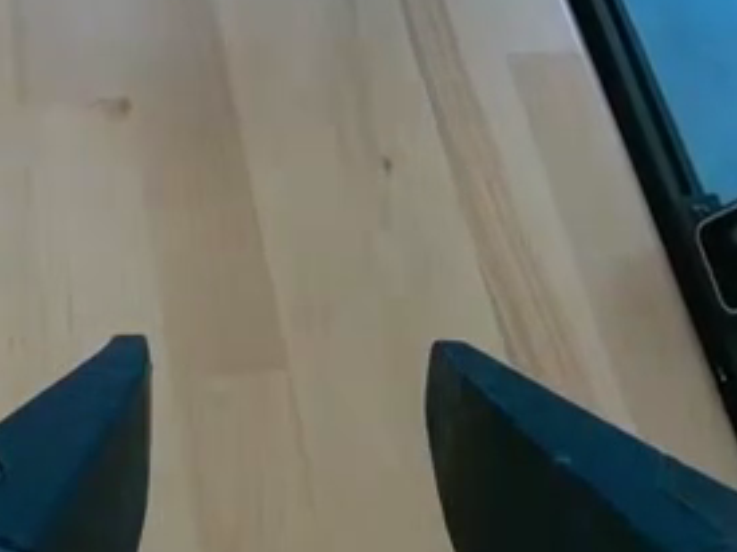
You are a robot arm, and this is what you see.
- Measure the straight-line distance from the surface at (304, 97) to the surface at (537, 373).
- 161 mm
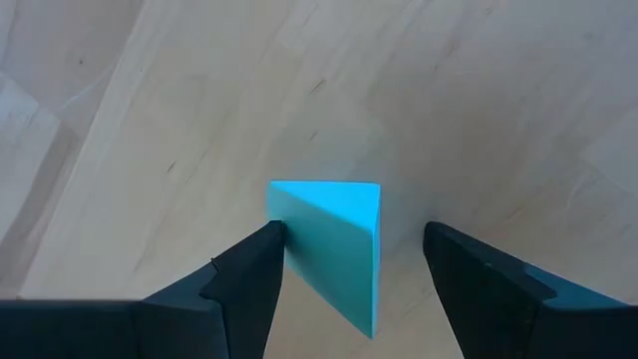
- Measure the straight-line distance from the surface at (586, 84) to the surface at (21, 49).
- 203 mm
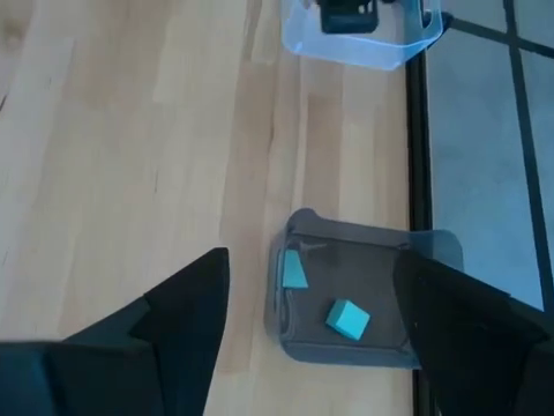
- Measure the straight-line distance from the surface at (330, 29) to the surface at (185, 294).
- 359 mm
